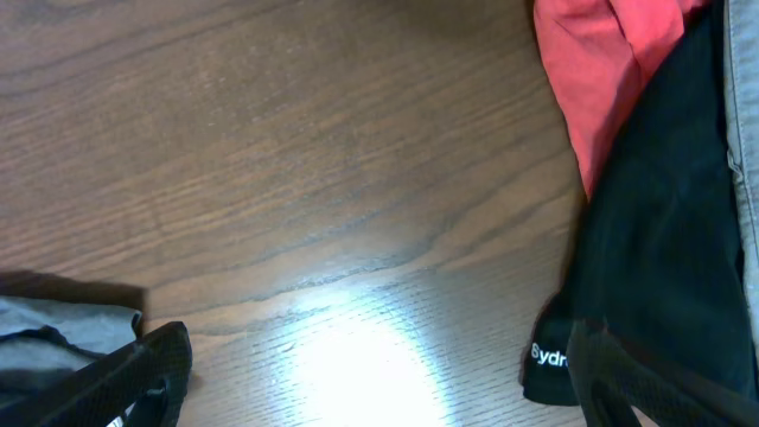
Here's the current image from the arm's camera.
With respect to the gripper, is the white logo located on the left or on the right?
Right.

Please give the horizontal and the vertical move that line up the jaws with the red garment at pixel column 607, row 39. Answer in cm.
Needs 13.4 centimeters right and 7.0 centimeters up to point at the red garment at pixel column 607, row 39.

how much left or right till im lined up with the black garment at pixel column 655, row 286
Answer in cm.
Roughly 17.1 centimeters right for the black garment at pixel column 655, row 286.

What is the remaining forward travel for the fingers to reach the black garment at pixel column 655, row 286? Answer in cm.
12.3 centimeters from the fingertips.

